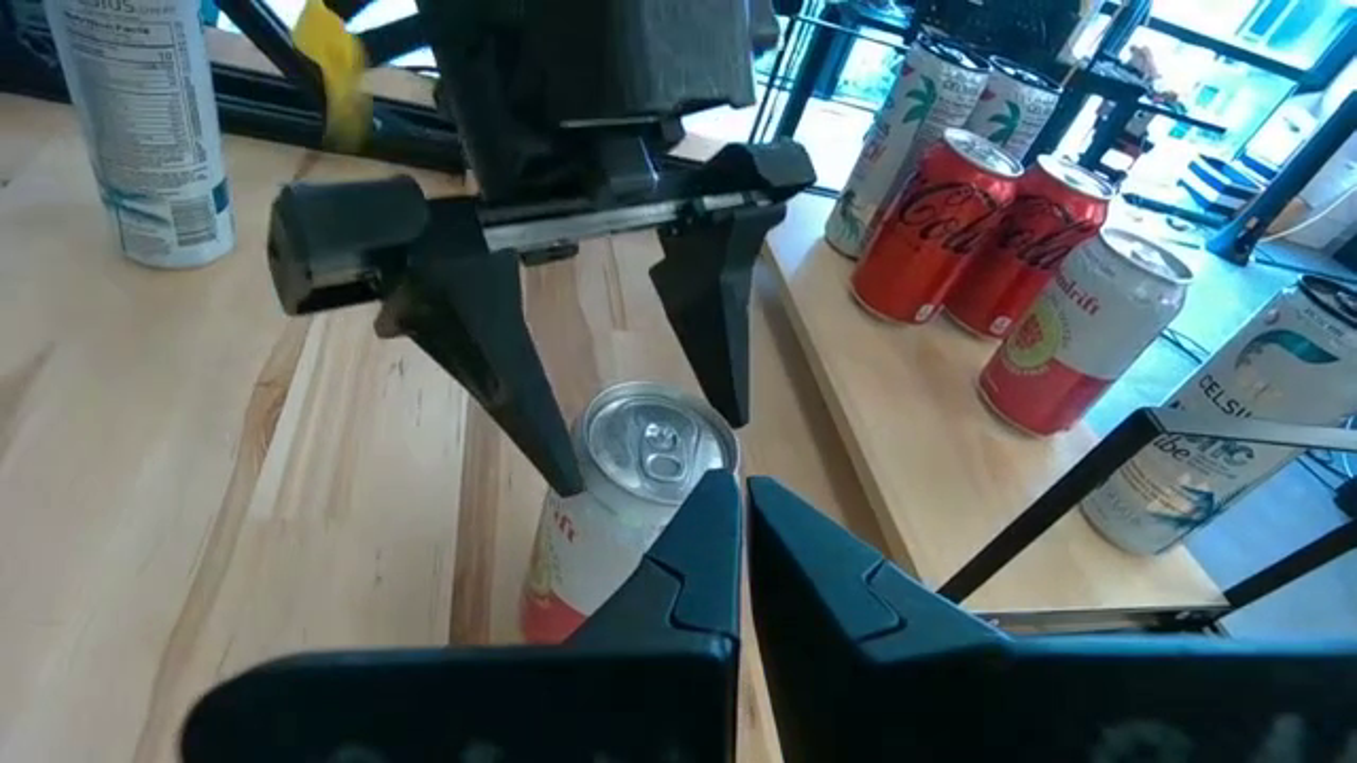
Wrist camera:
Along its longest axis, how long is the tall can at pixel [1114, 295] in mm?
about 126 millimeters
